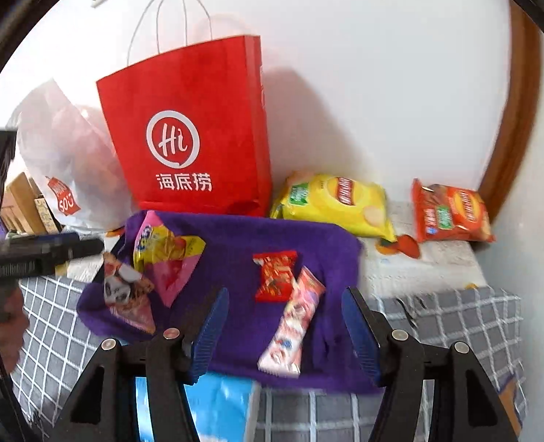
Q1. How far does the yellow chip bag @ 335,202 lie from the point of view of this shot?
A1. 326 mm.

Q2. I want to know how far the purple towel @ 236,239 is from the camera.
A2. 323 mm.

Q3. Is the small red packet @ 277,276 farther from the camera than the orange chip bag @ 452,213, or is it the other way around?
A3. The orange chip bag.

Q4. Camera distance of the red paper bag @ 192,147?
A4. 264 mm.

Q5. how far the small red packet @ 277,276 from the orange chip bag @ 452,213
A5. 324 mm.

Q6. Of the two, the blue packet @ 222,404 and point 183,203, which is closest to the camera?
A6. The blue packet @ 222,404.

